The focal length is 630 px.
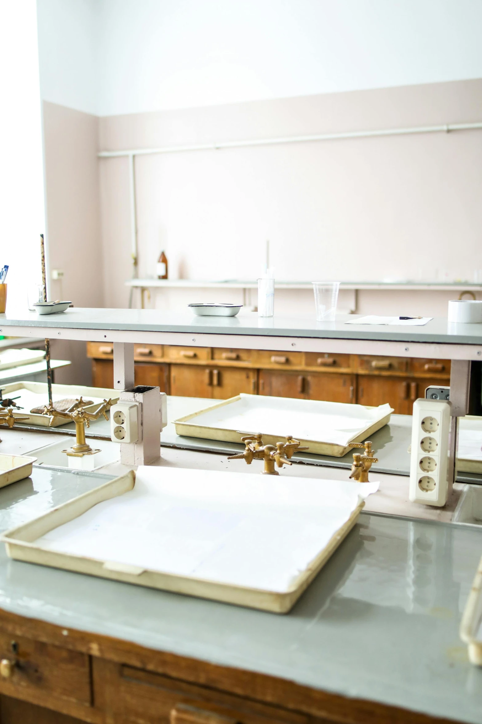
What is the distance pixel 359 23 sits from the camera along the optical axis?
13.3ft

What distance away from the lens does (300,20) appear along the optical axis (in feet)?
13.8

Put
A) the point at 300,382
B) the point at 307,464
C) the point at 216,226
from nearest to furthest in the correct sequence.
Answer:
the point at 307,464 → the point at 300,382 → the point at 216,226

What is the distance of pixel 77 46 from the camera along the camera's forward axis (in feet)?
14.8

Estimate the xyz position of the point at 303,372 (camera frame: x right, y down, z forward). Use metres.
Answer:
(0.39, 0.07, 3.87)

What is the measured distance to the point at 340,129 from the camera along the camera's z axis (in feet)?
13.7

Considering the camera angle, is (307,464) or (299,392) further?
(299,392)

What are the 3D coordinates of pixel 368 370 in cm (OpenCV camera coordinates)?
(76, 5, 371)

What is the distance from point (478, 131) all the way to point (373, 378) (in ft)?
5.47

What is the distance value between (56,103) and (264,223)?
1.65 meters

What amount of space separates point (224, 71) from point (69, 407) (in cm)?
325

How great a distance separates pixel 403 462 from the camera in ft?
5.36

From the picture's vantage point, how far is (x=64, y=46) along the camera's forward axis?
14.4 feet

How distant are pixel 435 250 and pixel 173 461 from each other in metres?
2.96

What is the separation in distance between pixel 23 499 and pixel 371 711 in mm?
902

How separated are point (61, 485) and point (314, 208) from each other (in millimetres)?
3290

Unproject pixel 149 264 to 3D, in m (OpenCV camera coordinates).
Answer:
(-0.71, -0.75, 4.82)

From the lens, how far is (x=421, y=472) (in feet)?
4.19

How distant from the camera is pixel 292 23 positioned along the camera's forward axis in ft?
13.9

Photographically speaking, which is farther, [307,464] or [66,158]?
[66,158]

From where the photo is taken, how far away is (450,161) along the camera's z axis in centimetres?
396

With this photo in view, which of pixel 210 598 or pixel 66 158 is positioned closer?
pixel 210 598

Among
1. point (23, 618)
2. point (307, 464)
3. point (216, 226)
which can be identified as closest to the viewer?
point (23, 618)
